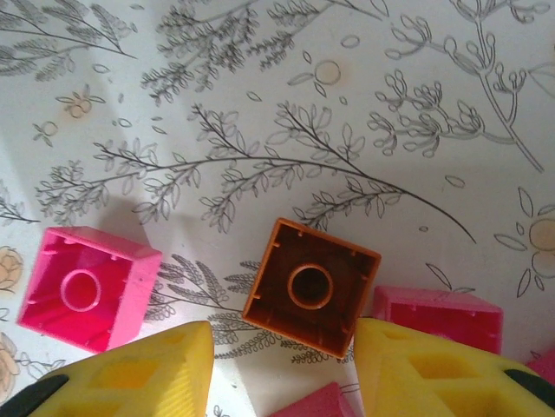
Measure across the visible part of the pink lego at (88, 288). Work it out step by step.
True size ≈ 3.6 cm
Edge pixels: (33, 271), (145, 307)
Apparent size = sqrt((145 - 33)^2 + (307 - 271)^2) = 118 px
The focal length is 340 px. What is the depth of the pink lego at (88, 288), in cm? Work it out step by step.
Depth = focal length * true size / apparent size = 340 * 3.6 / 118 = 10.4 cm
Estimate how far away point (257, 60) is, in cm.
12.4
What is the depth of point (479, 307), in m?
0.099
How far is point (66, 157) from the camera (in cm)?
12.9
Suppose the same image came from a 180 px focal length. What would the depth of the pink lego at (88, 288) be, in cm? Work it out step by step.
Depth = focal length * true size / apparent size = 180 * 3.6 / 118 = 5.5 cm
